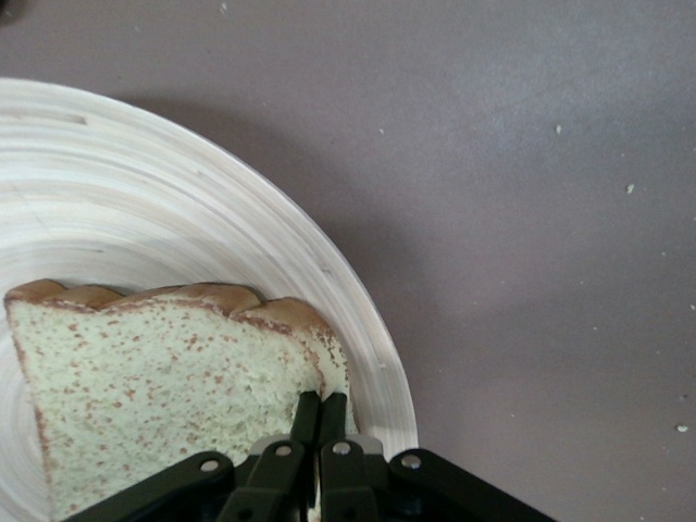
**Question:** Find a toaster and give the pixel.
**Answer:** not found

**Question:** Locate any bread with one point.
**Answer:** <163, 369>

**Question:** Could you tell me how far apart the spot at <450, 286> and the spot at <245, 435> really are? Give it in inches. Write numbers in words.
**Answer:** four inches

